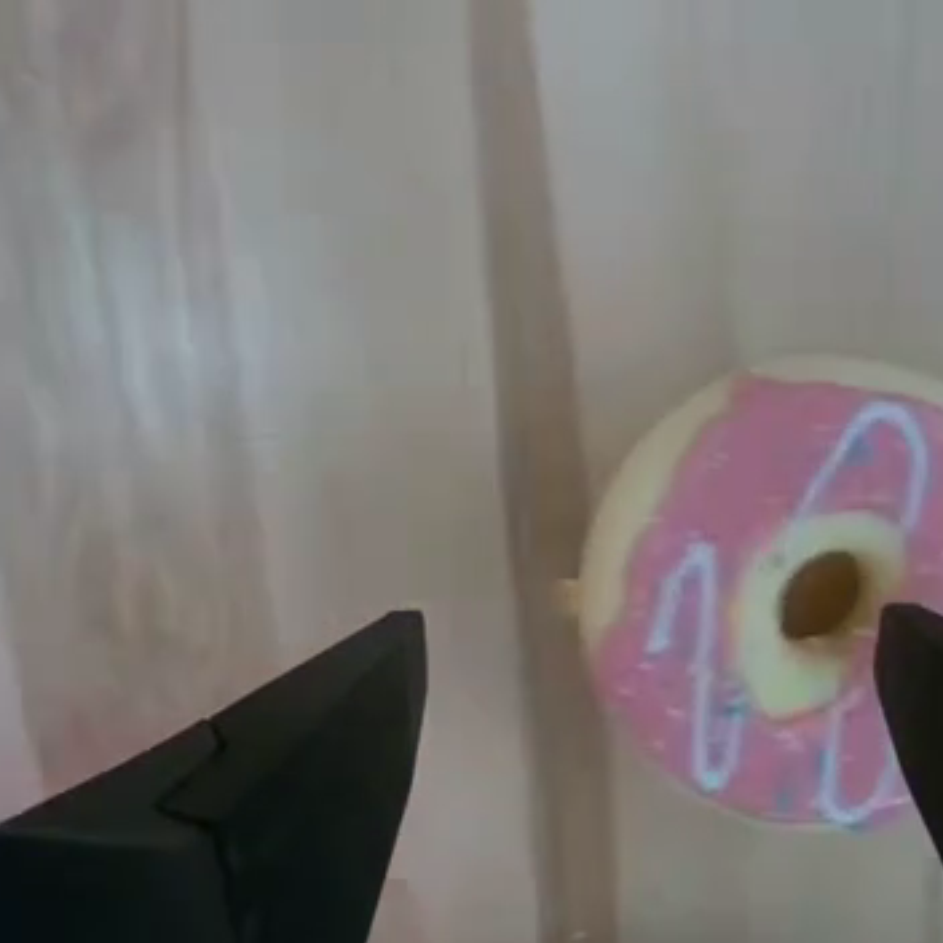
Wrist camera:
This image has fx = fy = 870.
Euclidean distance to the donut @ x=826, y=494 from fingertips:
4.5cm
